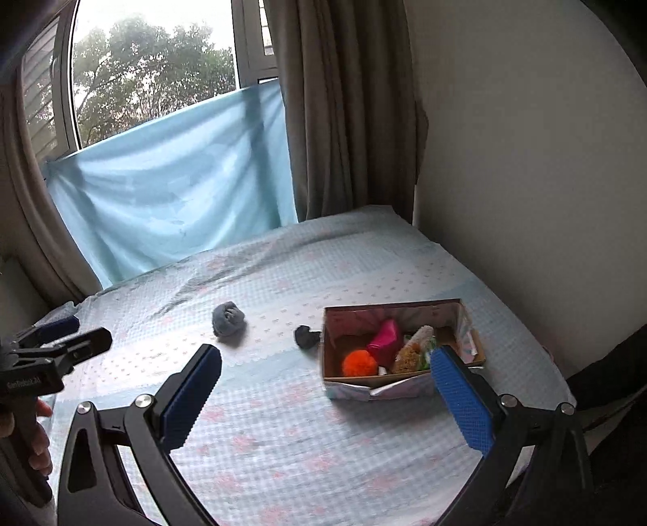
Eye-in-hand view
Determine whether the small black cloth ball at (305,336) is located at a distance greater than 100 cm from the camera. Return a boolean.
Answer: false
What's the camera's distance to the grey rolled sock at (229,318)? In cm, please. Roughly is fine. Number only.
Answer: 59
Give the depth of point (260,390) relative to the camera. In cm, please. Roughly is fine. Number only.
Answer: 49
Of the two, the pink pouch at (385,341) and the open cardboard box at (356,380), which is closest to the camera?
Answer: open cardboard box
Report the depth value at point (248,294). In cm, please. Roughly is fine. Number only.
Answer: 71
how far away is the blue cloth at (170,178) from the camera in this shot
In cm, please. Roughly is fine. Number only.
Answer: 89
